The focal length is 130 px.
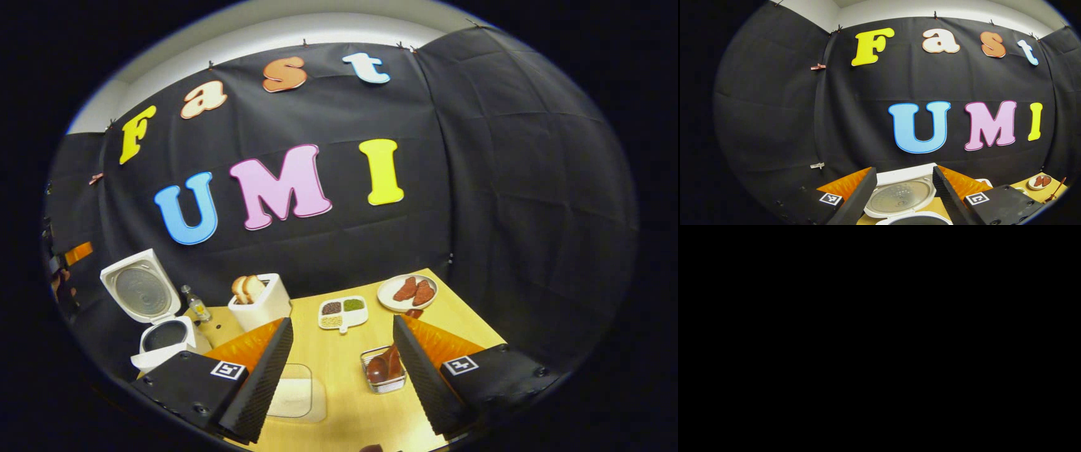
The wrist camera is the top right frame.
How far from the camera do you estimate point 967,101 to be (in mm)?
576

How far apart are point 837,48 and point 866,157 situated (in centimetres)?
90.4

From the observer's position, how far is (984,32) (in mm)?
510

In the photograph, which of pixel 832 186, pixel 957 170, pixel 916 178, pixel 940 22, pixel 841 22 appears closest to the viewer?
pixel 832 186

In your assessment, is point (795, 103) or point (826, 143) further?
point (826, 143)

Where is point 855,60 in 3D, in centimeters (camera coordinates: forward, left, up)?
(78.1, 17.8, 38.4)

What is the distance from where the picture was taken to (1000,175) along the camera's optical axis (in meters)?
0.424

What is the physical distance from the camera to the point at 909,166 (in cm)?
64.5

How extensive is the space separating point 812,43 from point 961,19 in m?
1.133

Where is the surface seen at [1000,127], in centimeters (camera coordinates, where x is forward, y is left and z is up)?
(48.4, -65.0, -10.1)

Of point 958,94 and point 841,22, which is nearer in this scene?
point 958,94

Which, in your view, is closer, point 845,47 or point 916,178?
point 916,178

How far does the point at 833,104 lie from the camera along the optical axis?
2.621ft

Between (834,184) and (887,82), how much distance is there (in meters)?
0.672

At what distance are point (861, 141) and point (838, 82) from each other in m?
0.442

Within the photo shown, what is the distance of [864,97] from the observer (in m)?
0.741

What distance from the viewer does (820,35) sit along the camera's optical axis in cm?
79.8

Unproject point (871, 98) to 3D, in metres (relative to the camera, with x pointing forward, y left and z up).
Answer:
(0.730, 0.053, 0.088)

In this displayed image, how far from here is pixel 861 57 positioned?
30.30 inches

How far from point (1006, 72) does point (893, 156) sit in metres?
0.916

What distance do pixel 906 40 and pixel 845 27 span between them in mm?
603

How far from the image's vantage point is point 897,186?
10.51 inches

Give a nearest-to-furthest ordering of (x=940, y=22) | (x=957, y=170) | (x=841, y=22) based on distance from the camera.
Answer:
(x=957, y=170) < (x=940, y=22) < (x=841, y=22)
